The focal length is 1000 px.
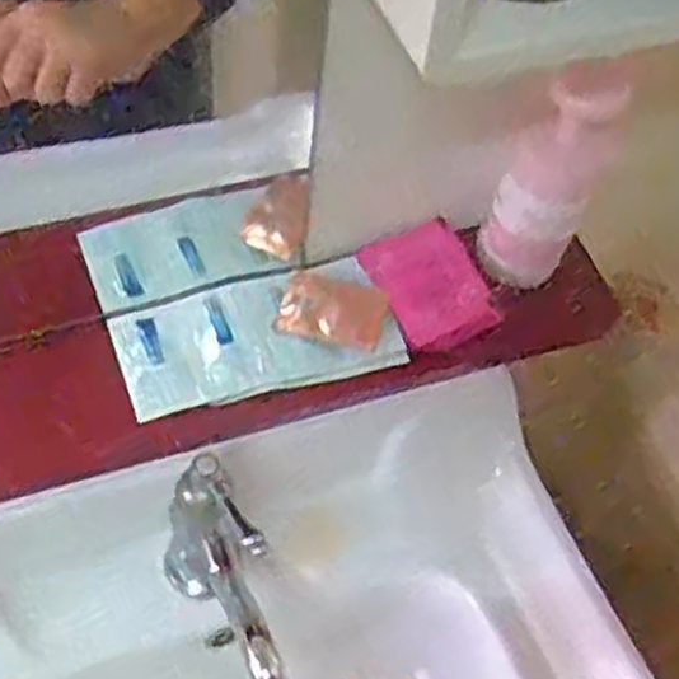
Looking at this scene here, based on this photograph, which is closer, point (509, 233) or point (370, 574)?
point (509, 233)

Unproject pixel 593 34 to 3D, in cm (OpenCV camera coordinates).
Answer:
(13.6, -16.3, 55.8)

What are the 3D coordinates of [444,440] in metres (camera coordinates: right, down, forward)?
(0.094, 0.091, 0.899)

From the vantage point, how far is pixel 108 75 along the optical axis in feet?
2.811

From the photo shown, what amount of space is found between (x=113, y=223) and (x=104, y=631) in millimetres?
352

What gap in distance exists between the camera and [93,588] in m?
0.820

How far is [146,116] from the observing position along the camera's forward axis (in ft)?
2.931

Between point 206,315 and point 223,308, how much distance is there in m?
0.012

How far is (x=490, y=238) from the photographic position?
0.677 metres

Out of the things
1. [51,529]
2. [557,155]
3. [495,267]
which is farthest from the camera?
[51,529]

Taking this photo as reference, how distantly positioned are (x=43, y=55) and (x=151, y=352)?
0.340 m

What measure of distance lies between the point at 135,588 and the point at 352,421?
0.808 feet

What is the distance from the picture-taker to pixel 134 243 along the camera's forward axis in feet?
2.216

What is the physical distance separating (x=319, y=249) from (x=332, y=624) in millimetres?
386

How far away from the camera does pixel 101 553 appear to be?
82.6cm

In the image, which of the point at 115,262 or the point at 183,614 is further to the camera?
the point at 183,614

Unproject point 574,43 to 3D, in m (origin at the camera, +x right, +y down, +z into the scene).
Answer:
(0.128, -0.161, 0.564)

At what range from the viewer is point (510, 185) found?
0.635 meters

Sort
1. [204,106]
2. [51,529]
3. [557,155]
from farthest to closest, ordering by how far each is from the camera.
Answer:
1. [204,106]
2. [51,529]
3. [557,155]

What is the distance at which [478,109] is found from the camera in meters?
0.624

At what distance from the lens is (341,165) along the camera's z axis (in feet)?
2.083

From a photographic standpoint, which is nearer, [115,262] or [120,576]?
[115,262]

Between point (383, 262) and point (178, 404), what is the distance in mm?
166
